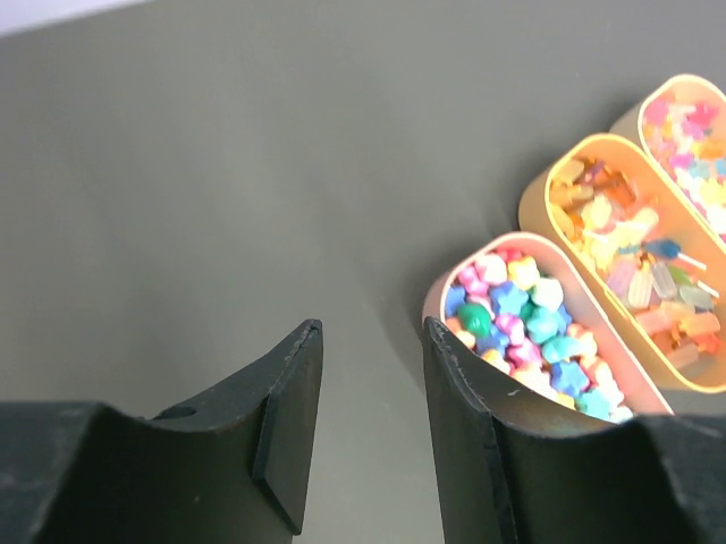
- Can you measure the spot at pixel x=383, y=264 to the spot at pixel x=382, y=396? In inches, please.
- Approximately 3.4 inches
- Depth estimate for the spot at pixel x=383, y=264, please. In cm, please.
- Approximately 30.1 centimetres
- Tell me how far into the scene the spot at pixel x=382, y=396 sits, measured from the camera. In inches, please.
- Approximately 11.2 inches
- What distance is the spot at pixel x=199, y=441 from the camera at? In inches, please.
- Approximately 1.8 inches
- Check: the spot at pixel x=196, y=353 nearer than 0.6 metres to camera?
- Yes
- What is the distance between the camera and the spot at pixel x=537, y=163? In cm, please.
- Approximately 34.6 centimetres
